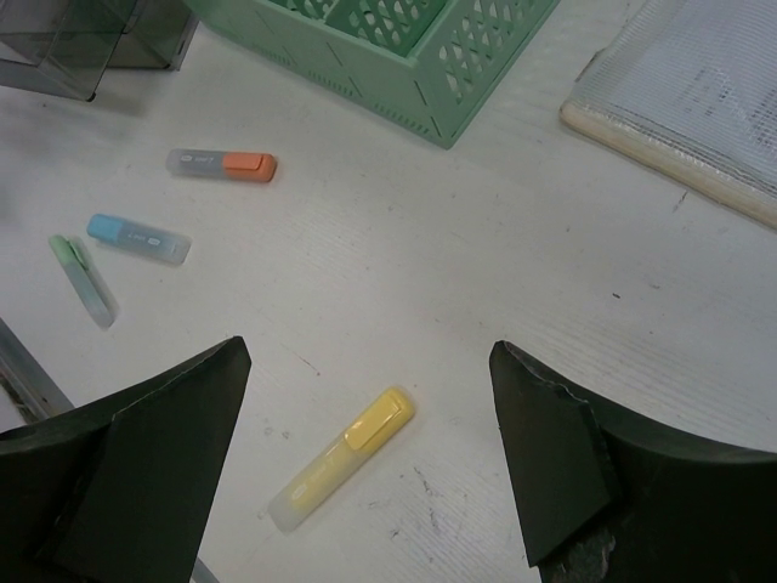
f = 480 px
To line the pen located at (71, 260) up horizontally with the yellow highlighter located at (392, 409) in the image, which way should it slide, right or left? Right
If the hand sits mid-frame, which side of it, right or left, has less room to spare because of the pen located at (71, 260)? Left
